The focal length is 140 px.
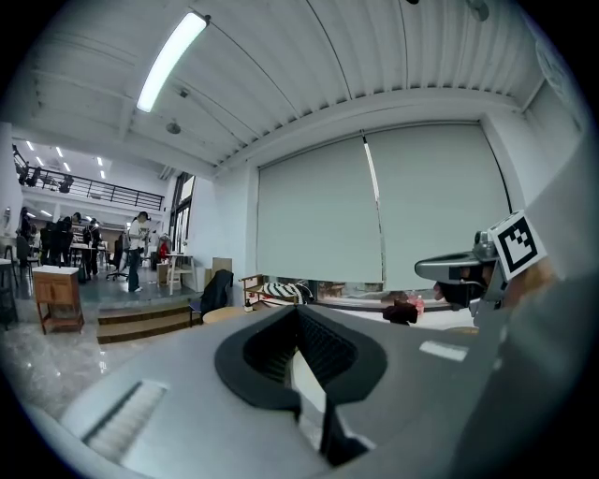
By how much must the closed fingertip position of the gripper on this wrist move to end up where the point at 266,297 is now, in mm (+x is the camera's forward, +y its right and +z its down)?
(1931, -465, 858)

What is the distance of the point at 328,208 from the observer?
1.649m

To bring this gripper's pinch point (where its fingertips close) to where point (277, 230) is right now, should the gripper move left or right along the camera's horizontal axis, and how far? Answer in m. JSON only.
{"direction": "left", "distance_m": 0.274}

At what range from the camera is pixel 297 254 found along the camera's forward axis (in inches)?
70.89

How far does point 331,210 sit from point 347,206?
193 mm

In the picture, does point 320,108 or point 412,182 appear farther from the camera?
point 320,108

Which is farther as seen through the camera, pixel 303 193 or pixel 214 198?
pixel 214 198

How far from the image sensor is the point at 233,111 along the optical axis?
140.8 cm

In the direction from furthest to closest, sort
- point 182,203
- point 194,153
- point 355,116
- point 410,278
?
point 182,203
point 194,153
point 355,116
point 410,278

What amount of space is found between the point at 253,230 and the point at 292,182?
0.926 metres

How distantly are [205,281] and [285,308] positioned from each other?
3.084 m

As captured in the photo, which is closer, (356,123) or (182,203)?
(356,123)

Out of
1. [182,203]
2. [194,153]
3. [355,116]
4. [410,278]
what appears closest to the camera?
[410,278]

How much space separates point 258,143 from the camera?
196.7 centimetres

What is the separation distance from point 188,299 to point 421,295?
347.6 centimetres

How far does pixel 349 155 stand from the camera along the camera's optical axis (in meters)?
1.568

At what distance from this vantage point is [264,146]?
75.25 inches

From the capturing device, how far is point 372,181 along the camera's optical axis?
1.416 meters

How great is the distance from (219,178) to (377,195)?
113.31 inches

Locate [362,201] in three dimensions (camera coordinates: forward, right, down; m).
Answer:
(1.460, 0.736, -0.399)

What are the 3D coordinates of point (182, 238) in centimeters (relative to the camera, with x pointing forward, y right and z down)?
(410.9, -388.8, 2.2)

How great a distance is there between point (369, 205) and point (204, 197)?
3282 millimetres

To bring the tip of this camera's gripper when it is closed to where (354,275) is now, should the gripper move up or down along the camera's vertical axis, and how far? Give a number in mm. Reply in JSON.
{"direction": "down", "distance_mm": 358}

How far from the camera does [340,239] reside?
1.552 meters

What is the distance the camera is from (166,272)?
2.443 meters

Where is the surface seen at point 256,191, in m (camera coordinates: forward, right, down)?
(2.244, -0.653, -0.769)

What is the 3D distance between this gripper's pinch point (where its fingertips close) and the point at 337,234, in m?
1.536
